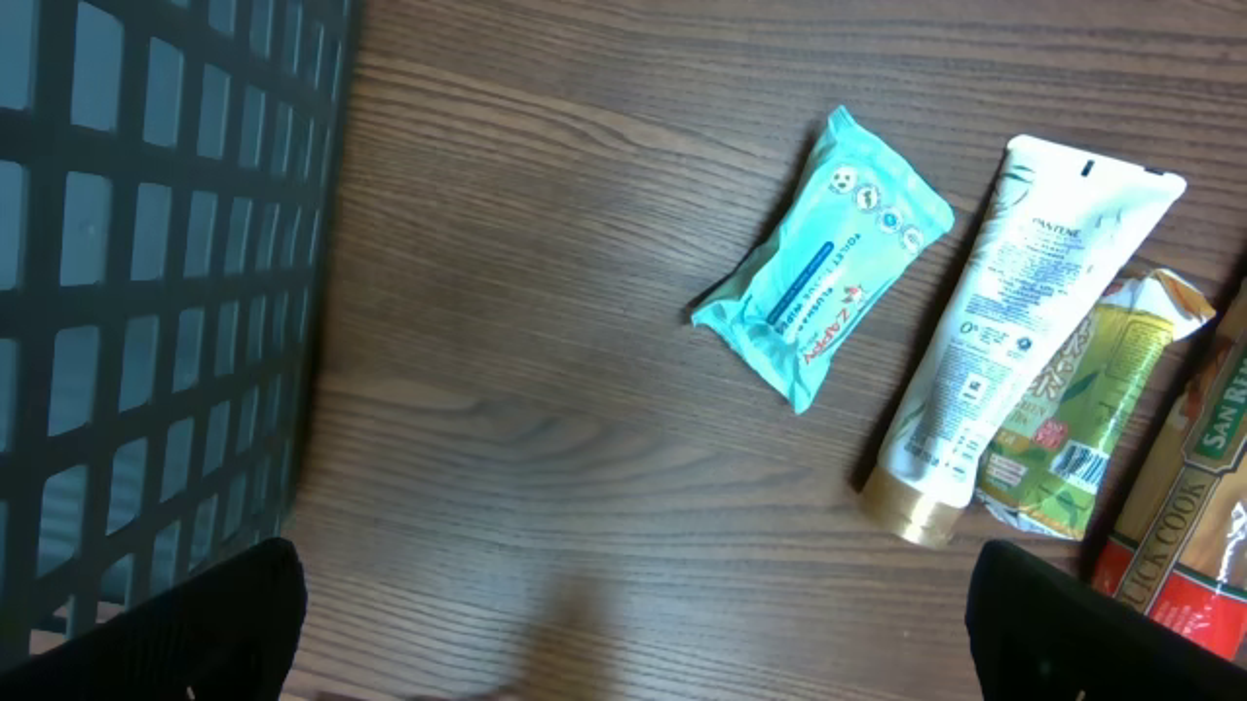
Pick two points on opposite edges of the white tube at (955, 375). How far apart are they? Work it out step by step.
Actual size ≈ 21.1 cm
Edges: (865, 509), (1103, 157)
Size in pixels = √((1103 - 865)² + (509 - 157)²) = 425 px
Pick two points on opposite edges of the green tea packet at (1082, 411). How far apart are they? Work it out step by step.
Actual size ≈ 13.9 cm
Edges: (1015, 525), (1166, 271)
Size in pixels = √((1166 - 1015)² + (525 - 271)²) = 295 px
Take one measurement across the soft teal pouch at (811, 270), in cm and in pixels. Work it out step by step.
Actual size ≈ 12.4 cm
Edges: (742, 358), (901, 158)
Size in pixels = √((901 - 742)² + (358 - 158)²) = 256 px
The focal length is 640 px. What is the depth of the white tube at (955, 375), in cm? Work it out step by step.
Distance = focal length · actual size / size in pixels = 640 · 21.1 / 425 = 31.8 cm
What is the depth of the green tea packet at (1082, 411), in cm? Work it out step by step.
Distance = focal length · actual size / size in pixels = 640 · 13.9 / 295 = 30.2 cm
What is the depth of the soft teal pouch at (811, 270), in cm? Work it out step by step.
Distance = focal length · actual size / size in pixels = 640 · 12.4 / 256 = 31.0 cm
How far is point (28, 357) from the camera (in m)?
0.140
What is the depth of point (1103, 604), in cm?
7.1
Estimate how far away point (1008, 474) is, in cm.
31.3
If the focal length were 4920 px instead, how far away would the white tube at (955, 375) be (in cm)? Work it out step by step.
Distance = focal length · actual size / size in pixels = 4920 · 21.1 / 425 = 244.3 cm
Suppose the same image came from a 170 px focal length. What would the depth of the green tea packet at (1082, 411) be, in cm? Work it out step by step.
Distance = focal length · actual size / size in pixels = 170 · 13.9 / 295 = 8.0 cm
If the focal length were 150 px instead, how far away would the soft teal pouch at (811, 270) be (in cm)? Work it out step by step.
Distance = focal length · actual size / size in pixels = 150 · 12.4 / 256 = 7.3 cm
